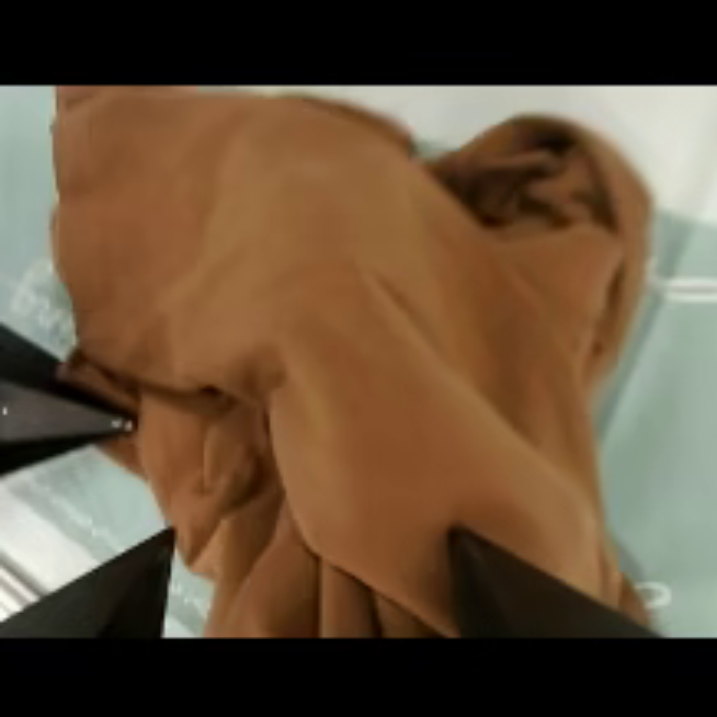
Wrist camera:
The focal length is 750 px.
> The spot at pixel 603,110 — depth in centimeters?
Somewhere near 23.8 cm.
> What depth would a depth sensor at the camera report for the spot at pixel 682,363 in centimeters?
Around 23.7 cm.
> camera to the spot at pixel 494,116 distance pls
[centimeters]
25.4 cm.
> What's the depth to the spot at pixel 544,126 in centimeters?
24.1 cm from the camera.
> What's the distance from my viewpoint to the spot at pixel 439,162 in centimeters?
It's about 25.9 cm away.
